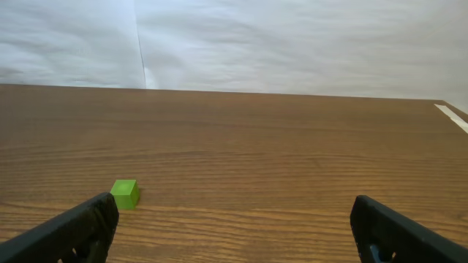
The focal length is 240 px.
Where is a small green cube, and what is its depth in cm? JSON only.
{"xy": [126, 191], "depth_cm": 30.1}
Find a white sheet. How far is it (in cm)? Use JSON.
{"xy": [70, 47], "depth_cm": 57.9}
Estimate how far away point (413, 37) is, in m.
0.548
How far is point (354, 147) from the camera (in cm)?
43.6
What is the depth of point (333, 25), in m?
0.538
